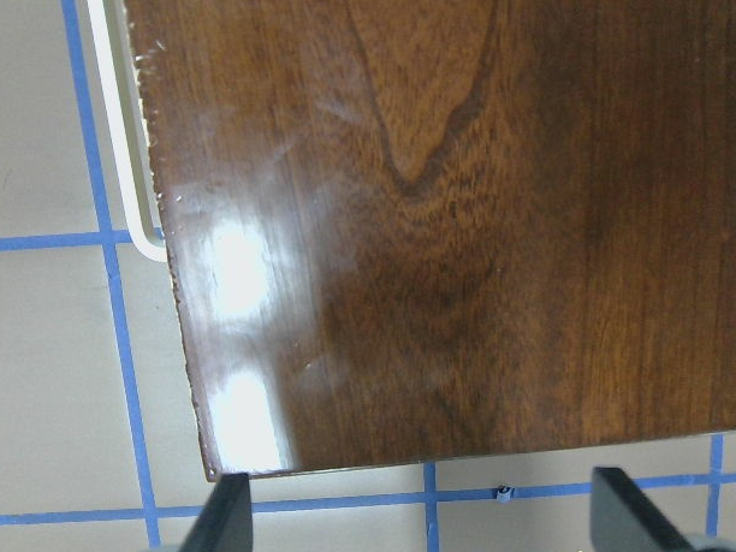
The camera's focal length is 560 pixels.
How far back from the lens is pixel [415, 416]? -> approx. 0.235 m
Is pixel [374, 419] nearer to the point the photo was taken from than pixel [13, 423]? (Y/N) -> Y
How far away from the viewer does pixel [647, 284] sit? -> approx. 0.223 m
